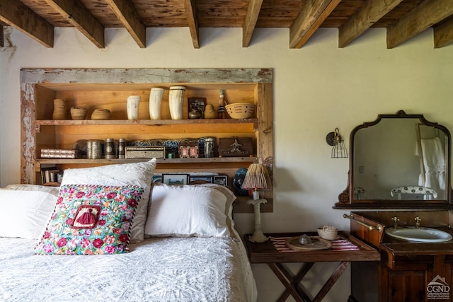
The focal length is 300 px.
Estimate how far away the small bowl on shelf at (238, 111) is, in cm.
240.4
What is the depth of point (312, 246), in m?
2.09
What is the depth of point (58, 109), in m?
2.49
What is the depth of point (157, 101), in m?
2.42
